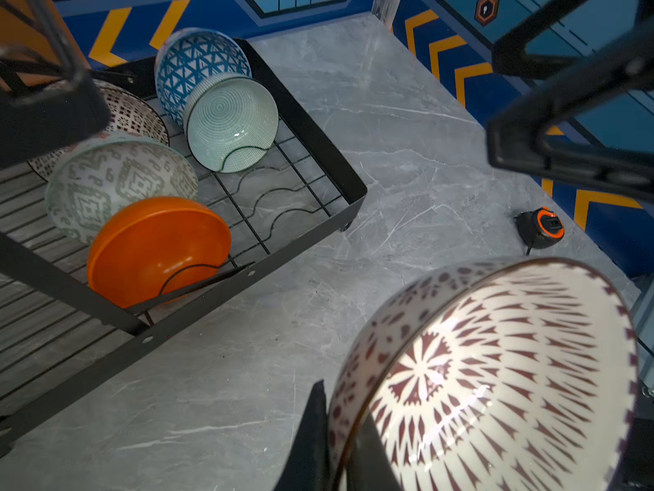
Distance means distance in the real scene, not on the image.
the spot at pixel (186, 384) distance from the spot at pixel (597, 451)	301 mm.
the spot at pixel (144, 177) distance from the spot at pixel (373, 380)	331 mm.
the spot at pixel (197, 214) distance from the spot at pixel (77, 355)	171 mm.
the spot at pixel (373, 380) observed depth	65 mm.
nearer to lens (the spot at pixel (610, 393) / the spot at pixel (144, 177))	The spot at pixel (610, 393).
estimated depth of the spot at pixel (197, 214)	250 mm.
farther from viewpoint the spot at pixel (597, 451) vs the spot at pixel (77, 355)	The spot at pixel (77, 355).
